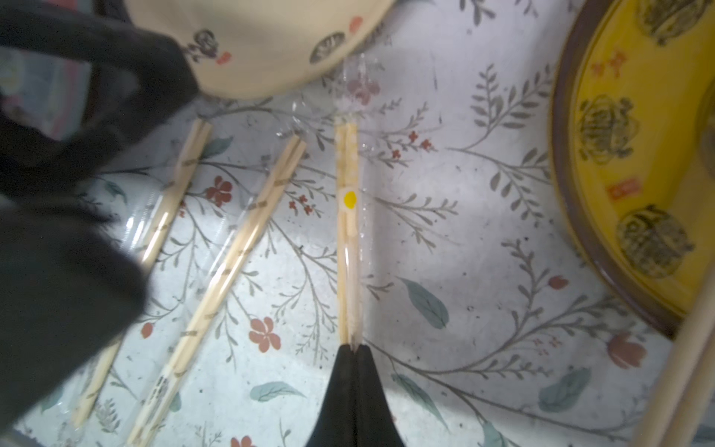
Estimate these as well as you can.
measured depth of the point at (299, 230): 124 mm
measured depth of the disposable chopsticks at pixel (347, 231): 116 mm
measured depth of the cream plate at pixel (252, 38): 123 mm
